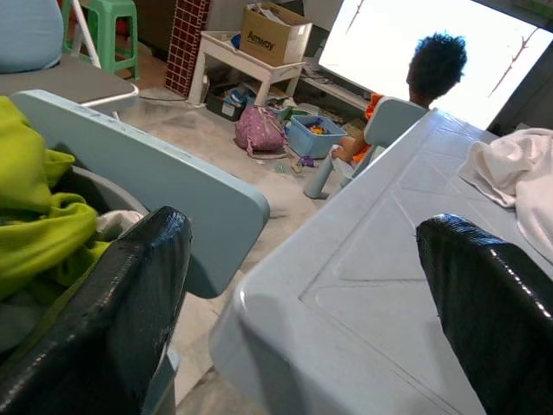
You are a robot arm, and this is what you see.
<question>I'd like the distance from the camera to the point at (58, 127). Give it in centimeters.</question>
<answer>44.9 cm.</answer>
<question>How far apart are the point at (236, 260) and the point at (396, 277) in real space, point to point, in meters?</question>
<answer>0.278 m.</answer>
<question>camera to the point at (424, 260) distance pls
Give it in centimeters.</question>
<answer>10.1 cm.</answer>
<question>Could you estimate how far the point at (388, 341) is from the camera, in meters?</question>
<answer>0.160 m.</answer>
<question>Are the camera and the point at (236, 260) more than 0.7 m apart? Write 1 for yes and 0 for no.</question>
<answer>0</answer>
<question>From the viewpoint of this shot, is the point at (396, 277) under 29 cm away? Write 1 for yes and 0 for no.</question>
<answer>1</answer>
